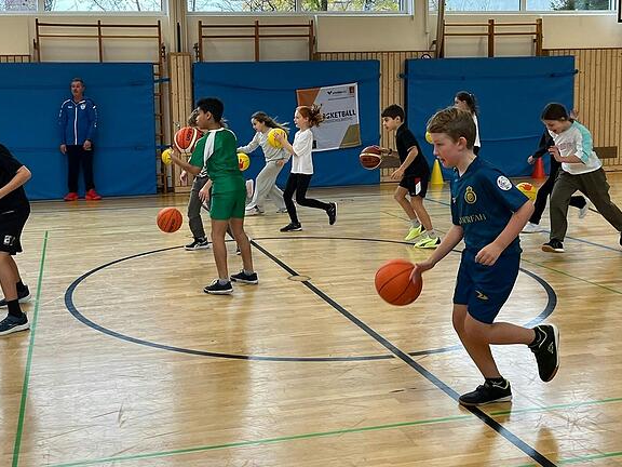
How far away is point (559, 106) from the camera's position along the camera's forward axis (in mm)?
9336

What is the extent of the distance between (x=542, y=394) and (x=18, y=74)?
13.9 meters

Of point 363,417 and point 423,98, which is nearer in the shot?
point 363,417

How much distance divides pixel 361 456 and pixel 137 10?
49.1 ft

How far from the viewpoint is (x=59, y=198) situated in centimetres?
1686

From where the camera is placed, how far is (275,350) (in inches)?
242

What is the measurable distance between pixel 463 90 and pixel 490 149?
148cm

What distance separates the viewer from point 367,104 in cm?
1852

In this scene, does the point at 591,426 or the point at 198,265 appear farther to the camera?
the point at 198,265

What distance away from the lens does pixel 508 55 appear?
19422 mm

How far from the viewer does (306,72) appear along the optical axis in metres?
17.9

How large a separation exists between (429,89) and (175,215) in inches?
407

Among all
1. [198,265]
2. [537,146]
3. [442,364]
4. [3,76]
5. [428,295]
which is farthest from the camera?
[537,146]

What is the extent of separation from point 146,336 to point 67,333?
0.66m

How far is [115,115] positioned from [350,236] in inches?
300

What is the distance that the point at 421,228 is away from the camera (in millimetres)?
11031

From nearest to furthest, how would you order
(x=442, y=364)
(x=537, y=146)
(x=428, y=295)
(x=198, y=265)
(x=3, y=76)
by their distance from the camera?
(x=442, y=364) → (x=428, y=295) → (x=198, y=265) → (x=3, y=76) → (x=537, y=146)

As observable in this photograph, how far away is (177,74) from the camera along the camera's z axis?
1725 centimetres

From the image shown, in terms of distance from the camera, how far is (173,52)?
17.4 m

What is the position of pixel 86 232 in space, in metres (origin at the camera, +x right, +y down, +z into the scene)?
(-3.22, -0.01, 12.16)

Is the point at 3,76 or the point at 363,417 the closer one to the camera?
the point at 363,417

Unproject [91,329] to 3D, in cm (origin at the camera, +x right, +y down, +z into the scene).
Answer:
(-177, 77, 683)

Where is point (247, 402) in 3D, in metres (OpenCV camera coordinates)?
(-0.38, 1.01, 5.04)
